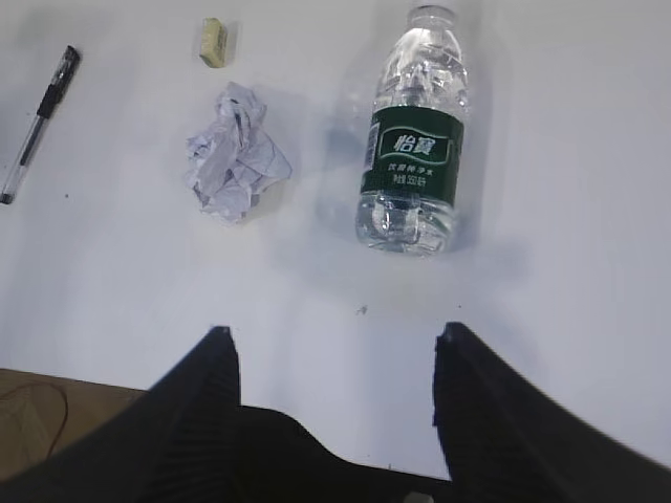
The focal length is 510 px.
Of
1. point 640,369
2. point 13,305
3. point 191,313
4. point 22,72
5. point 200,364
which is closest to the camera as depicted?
point 200,364

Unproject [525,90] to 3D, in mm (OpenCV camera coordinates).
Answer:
(128, -97, 353)

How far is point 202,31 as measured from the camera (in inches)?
16.20

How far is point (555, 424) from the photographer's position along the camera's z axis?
0.252 ft

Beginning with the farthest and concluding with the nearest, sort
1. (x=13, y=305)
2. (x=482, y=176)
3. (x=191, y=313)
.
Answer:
1. (x=13, y=305)
2. (x=191, y=313)
3. (x=482, y=176)

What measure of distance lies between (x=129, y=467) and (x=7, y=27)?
57.3 cm

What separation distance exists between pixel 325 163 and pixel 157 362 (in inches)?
7.70

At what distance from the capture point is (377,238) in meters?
0.31

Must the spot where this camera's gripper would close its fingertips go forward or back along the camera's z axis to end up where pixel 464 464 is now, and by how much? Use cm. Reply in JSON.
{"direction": "back", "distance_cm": 2.3}

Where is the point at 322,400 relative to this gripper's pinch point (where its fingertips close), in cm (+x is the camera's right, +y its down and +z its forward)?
(-0.9, 8.9, 23.0)

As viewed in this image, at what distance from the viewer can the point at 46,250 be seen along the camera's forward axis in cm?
43.8

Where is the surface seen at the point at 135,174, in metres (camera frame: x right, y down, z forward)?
(-0.167, -0.048, 0.428)

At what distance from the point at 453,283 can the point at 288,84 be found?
200 millimetres

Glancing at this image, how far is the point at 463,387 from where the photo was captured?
0.314ft

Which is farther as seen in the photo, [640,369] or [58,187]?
[58,187]

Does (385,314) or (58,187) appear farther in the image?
(58,187)

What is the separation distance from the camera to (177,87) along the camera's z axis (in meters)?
0.43

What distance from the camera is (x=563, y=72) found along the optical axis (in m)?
0.35

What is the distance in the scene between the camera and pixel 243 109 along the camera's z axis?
1.156 ft

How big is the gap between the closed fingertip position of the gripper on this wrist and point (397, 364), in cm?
23.3

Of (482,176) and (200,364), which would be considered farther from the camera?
(482,176)

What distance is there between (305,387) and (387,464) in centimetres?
7.2

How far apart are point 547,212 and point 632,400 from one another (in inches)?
4.77

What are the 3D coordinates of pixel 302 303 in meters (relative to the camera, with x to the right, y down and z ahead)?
(-0.025, 0.051, 0.367)

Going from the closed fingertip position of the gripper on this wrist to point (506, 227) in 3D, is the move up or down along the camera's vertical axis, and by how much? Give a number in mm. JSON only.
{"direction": "up", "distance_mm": 28}

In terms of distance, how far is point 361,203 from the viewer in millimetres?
318

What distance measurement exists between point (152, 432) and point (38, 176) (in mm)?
455
